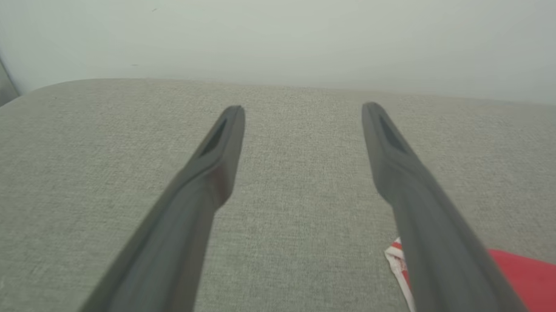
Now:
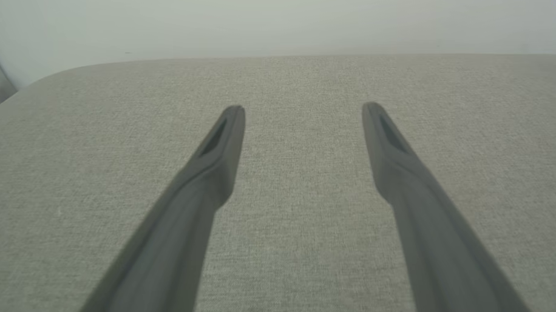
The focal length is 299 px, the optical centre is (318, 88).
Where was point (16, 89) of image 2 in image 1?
[18, 94]
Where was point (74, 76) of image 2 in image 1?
[67, 94]
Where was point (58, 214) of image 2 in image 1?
[0, 289]
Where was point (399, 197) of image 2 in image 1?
on the gripper
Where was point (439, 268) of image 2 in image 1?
on the gripper
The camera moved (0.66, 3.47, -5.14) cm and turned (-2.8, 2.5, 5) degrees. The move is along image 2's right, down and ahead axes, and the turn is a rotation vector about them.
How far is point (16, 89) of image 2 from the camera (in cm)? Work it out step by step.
Same point in image 1: (18, 94)
Lens distortion: too large to triangulate
Estimated depth ≈ 63.5 cm
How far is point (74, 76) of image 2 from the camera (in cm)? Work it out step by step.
Same point in image 1: (67, 94)
Lens distortion: too large to triangulate
Estimated depth ≈ 40.3 cm
